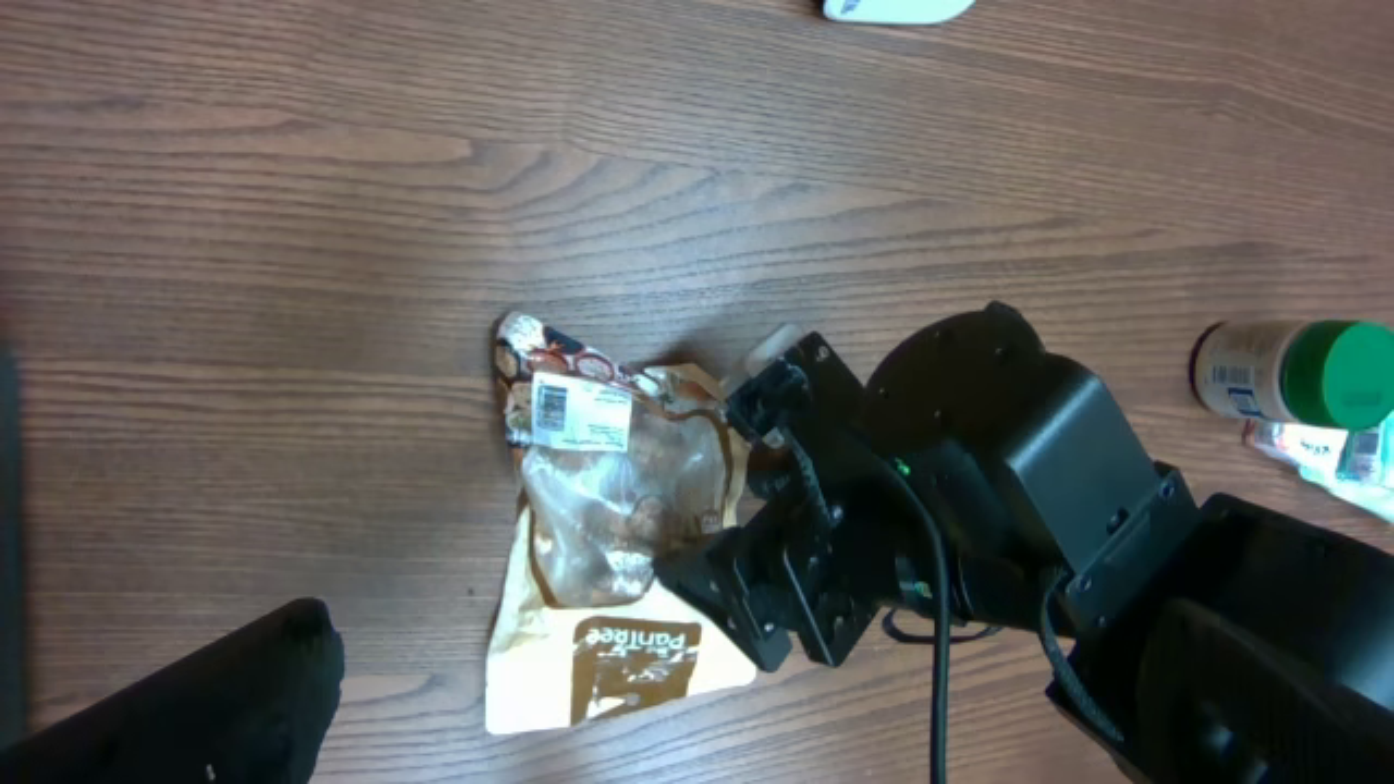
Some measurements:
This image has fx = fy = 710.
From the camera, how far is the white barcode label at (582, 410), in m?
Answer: around 0.362 m
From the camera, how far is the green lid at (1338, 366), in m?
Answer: around 0.412 m
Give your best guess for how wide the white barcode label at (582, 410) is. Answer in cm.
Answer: around 5.0 cm
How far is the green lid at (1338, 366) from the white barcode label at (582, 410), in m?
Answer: around 0.439 m
